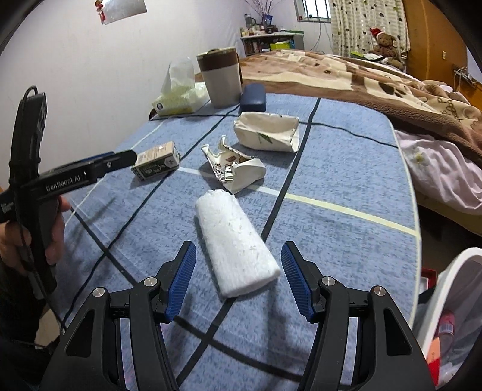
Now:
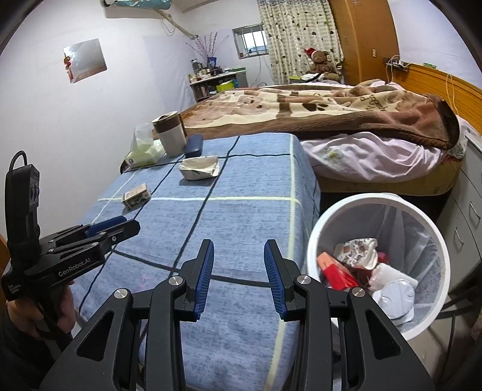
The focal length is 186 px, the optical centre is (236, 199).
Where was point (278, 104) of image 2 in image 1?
[350, 74]
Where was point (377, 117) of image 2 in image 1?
[462, 131]
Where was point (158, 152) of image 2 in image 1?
[200, 98]
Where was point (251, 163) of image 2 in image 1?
[351, 145]
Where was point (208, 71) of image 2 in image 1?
[263, 28]
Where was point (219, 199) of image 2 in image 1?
[308, 202]
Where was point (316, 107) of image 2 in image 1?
[394, 92]
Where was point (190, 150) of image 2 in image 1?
[248, 101]
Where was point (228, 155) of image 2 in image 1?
[310, 120]
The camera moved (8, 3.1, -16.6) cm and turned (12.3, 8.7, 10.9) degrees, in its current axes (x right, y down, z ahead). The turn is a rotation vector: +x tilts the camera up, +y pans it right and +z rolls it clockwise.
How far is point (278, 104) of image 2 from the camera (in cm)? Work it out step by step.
In image 1: (350, 74)
Lens distortion: too large to triangulate
Depth ≈ 92.4 cm
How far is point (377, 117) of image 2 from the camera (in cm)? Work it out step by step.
In image 1: (462, 131)
Lens distortion: too large to triangulate
Depth ≈ 51.0 cm
